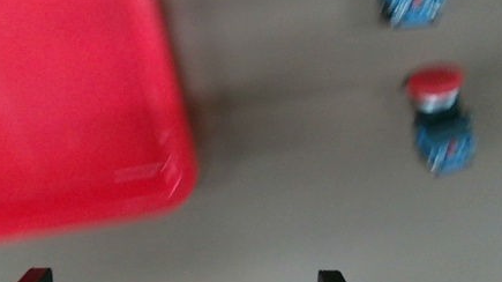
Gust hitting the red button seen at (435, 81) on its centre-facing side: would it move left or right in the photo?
Right
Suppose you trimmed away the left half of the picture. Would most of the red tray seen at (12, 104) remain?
No
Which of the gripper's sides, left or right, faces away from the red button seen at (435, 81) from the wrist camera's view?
Left
